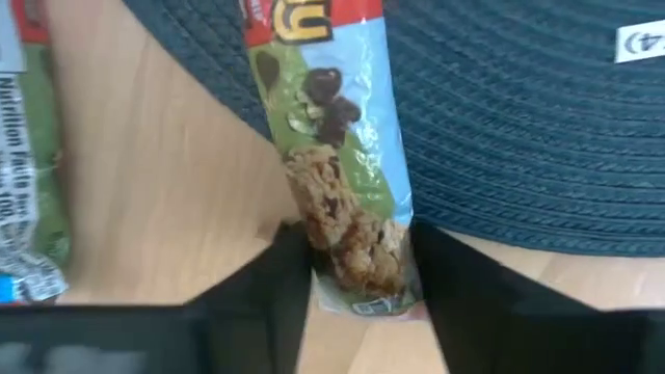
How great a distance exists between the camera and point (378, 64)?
71mm

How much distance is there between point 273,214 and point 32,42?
74mm

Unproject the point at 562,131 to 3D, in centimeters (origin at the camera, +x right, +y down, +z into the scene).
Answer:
(6.5, -1.6, 9.4)

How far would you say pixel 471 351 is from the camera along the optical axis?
0.072 metres

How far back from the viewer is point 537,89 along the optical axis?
0.298 ft

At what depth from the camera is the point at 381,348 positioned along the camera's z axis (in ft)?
0.376

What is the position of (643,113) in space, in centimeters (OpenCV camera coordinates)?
(8.7, -2.0, 9.3)

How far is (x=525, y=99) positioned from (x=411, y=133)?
3.2cm

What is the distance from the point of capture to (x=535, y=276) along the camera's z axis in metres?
0.107

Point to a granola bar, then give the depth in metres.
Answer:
[333,135], 0.073 metres

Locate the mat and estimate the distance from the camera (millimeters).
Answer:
(520, 135), 94 millimeters

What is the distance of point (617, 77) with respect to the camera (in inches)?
3.54

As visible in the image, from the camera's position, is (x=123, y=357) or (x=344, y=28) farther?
(x=344, y=28)

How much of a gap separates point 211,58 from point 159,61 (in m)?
0.014

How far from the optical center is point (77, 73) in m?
0.090

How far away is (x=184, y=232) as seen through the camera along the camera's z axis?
0.335 ft

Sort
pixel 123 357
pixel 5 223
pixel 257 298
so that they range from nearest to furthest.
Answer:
pixel 123 357, pixel 257 298, pixel 5 223

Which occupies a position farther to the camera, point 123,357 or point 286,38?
point 286,38

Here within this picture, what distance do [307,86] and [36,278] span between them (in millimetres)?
92
